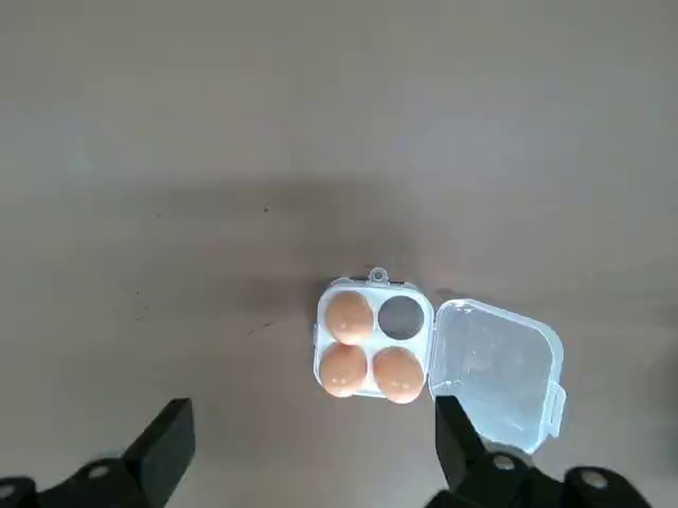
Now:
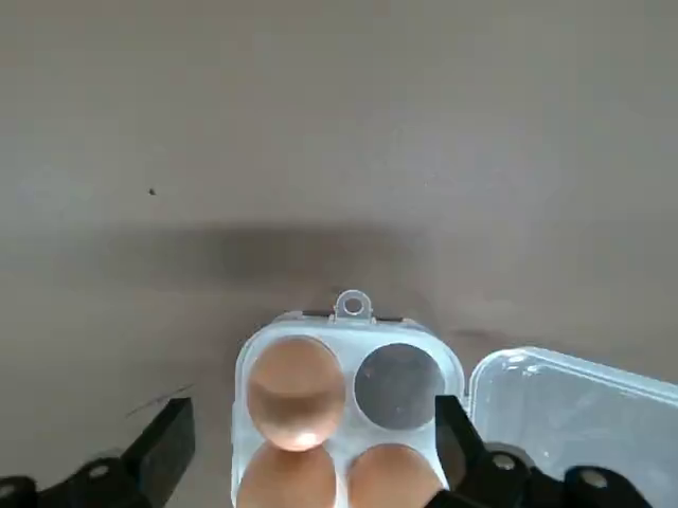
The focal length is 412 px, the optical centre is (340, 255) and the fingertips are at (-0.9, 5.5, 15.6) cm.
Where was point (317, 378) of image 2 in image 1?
[359, 312]
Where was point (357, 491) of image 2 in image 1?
[378, 370]
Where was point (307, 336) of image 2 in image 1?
[354, 291]
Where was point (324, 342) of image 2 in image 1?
[363, 294]
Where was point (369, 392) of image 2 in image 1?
[385, 320]
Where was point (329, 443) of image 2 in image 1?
[364, 344]
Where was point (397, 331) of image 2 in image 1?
[401, 289]
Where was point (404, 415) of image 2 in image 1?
[403, 332]
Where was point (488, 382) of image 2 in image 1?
[446, 316]
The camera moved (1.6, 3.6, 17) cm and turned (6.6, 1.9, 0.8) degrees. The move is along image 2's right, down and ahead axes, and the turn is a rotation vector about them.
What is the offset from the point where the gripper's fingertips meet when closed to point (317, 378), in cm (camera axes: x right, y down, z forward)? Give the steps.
Same point in image 1: (359, 312)
Lens distortion: small
Corrected for the turn = (359, 312) rotated by (-6.6, -1.9, -0.8) degrees = (347, 361)
Parallax in x = 347 - 317 = 30 px
Pixels from centre = 347 - 340 = 7 px
Depth = (focal length · move right - pixels from centre · move ahead) / parallax = (412 · 1.6 - 7 · 17) / 30 = (659.2 - 119) / 30 = 540.2 / 30 = 18.0 cm
Right of the camera = (x - centre x) · depth / focal length = (317 - 340) · 18.0 / 412 = -1.0 cm
Down from the camera = (y - centre y) · depth / focal length = (378 - 255) · 18.0 / 412 = 5.4 cm
Offset = (right, down, depth) - fingertips = (-1.0, 5.4, 18.0) - (-0.9, 5.5, 15.6) = (-0.1, -0.1, 2.4) cm
Would closing now pinch that exact spot? no
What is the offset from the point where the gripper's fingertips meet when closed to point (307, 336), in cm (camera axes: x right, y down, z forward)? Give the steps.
Same point in image 1: (354, 291)
Lens distortion: small
Corrected for the turn = (354, 291) rotated by (-6.6, -1.9, -0.8) degrees = (341, 339)
Parallax in x = 341 - 307 = 34 px
Pixels from centre = 341 - 340 = 1 px
Depth = (focal length · move right - pixels from centre · move ahead) / parallax = (412 · 1.6 - 1 · 17) / 34 = (659.2 - 17) / 34 = 642.2 / 34 = 18.9 cm
Right of the camera = (x - centre x) · depth / focal length = (307 - 340) · 18.9 / 412 = -1.5 cm
Down from the camera = (y - centre y) · depth / focal length = (336 - 255) · 18.9 / 412 = 3.7 cm
Offset = (right, down, depth) - fingertips = (-1.5, 3.7, 18.9) - (-0.9, 5.5, 15.6) = (-0.6, -1.8, 3.3) cm
Would closing now pinch that exact spot? no
